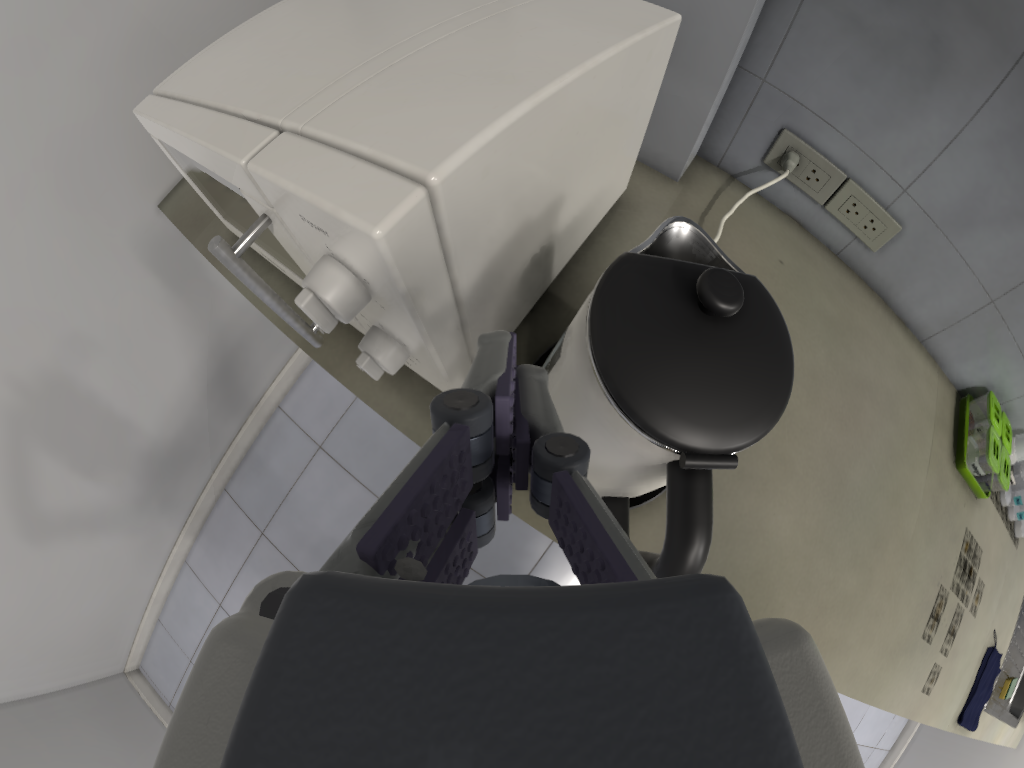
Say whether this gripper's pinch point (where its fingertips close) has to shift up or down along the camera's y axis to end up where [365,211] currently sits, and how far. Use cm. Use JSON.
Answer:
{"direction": "up", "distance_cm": 7.4}

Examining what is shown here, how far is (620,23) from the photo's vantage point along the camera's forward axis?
190mm

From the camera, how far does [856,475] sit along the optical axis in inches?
14.16

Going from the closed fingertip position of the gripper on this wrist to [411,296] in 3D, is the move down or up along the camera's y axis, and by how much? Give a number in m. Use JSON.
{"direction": "up", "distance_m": 0.050}

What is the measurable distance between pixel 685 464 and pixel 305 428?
52.89 inches

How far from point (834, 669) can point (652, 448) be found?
0.513 meters

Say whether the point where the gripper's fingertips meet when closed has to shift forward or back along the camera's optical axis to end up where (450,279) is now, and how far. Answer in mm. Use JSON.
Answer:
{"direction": "forward", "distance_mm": 76}

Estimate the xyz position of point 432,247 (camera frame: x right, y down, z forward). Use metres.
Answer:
(-0.036, -0.062, 0.167)

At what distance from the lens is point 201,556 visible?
1069 millimetres

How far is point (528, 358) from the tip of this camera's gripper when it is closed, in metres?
0.270

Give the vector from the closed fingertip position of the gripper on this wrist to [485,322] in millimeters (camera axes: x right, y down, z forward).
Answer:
(-21, -55, 163)

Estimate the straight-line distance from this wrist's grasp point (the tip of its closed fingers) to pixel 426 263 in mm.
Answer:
85

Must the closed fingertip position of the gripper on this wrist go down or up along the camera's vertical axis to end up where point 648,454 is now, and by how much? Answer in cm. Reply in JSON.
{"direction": "down", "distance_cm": 2.6}

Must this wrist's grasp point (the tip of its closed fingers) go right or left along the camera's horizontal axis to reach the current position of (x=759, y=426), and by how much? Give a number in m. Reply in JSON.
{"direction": "right", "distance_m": 0.117}

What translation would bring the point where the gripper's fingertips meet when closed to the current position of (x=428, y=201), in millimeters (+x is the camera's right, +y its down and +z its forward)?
(-34, -82, 10)

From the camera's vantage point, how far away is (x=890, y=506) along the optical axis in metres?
0.344

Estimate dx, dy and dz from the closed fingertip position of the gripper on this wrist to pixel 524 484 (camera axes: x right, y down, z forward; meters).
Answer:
(0.003, 0.020, -0.026)

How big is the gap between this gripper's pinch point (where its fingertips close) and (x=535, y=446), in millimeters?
38

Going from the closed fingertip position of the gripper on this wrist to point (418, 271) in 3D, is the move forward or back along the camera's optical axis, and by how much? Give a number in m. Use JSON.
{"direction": "forward", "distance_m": 0.037}

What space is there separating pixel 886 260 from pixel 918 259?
60mm
